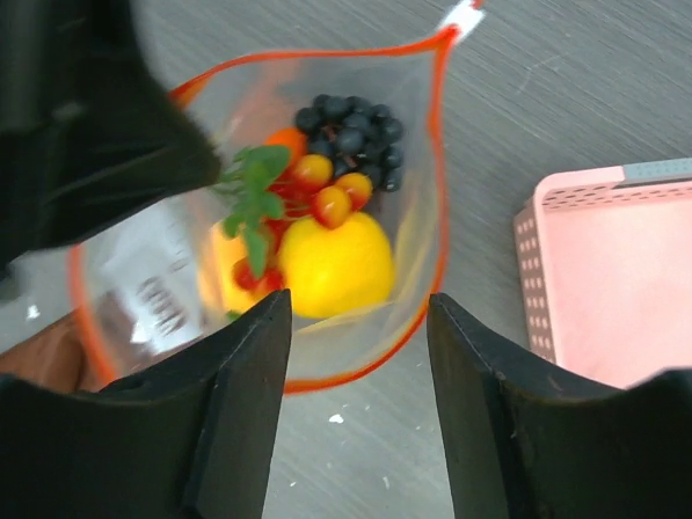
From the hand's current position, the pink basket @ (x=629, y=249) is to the right.
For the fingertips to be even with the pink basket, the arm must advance 16.3 centimetres.
